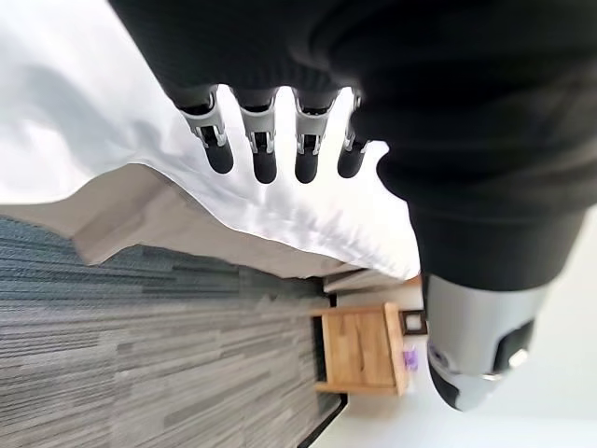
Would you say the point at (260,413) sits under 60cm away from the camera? no
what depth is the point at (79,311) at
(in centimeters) Close to 58.8cm.
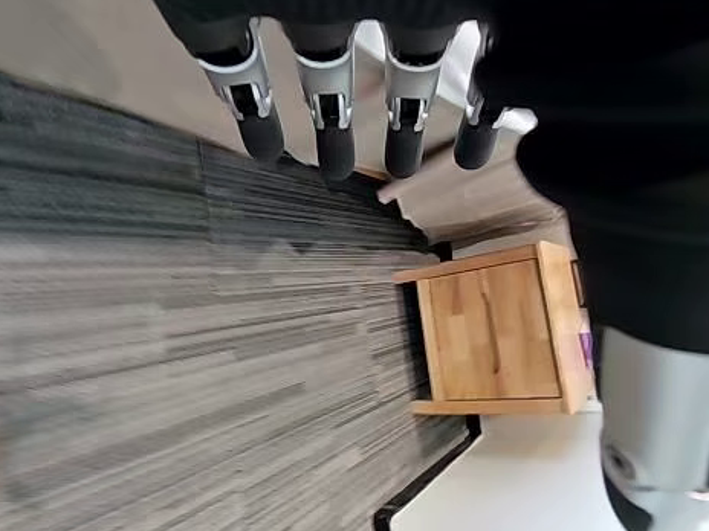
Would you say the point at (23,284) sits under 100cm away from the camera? yes
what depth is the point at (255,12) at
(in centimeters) Close to 8.1cm.
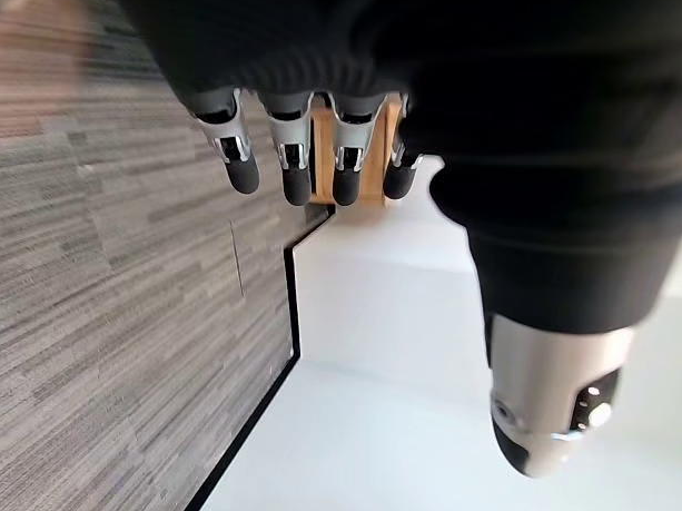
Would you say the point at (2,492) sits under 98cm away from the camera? yes
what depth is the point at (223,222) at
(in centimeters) Close to 107.9cm.
